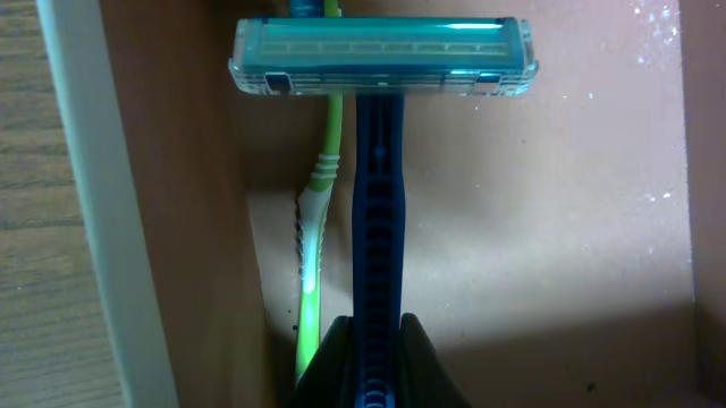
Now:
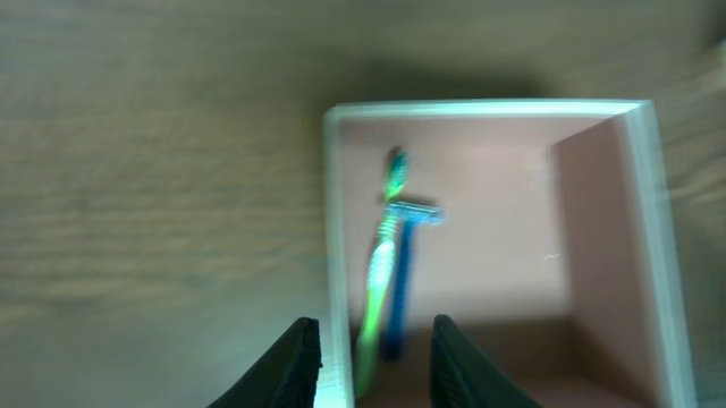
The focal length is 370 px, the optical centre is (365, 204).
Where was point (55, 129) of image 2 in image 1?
out of view
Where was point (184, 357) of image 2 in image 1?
out of view
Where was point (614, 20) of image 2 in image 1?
out of view
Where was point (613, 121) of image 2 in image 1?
out of view
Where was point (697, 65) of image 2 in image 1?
out of view
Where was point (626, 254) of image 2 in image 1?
out of view
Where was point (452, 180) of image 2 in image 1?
hidden
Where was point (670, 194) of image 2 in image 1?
out of view
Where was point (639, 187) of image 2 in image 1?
out of view
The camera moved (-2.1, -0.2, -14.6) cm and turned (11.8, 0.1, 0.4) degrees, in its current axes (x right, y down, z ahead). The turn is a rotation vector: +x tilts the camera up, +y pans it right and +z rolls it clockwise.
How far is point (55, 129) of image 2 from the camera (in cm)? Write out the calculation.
Match in image 1: out of view, so can't triangulate
Depth ≈ 26.8 cm
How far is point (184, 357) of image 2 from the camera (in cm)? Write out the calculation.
Match in image 1: out of view, so can't triangulate
Depth ≈ 26.1 cm
